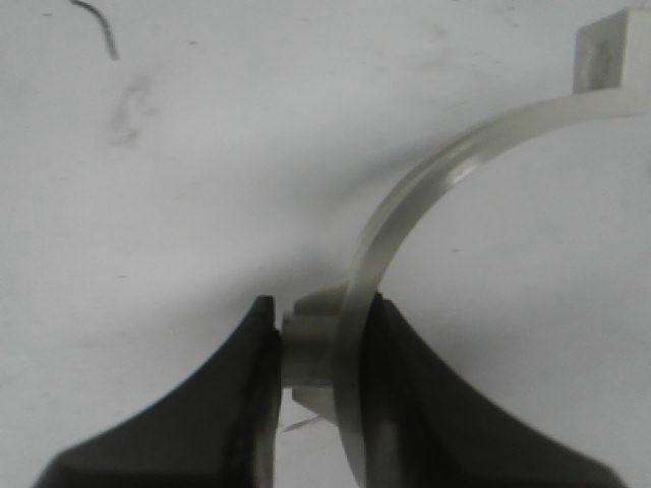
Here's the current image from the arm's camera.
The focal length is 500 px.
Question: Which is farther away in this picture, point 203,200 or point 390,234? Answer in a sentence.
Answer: Point 203,200 is further.

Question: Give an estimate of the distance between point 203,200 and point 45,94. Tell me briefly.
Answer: About 0.078 meters.

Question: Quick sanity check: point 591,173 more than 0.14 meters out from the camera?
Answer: Yes

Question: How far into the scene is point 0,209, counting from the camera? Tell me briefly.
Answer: Close to 0.207 meters.

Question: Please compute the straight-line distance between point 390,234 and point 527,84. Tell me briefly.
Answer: Approximately 0.138 meters.

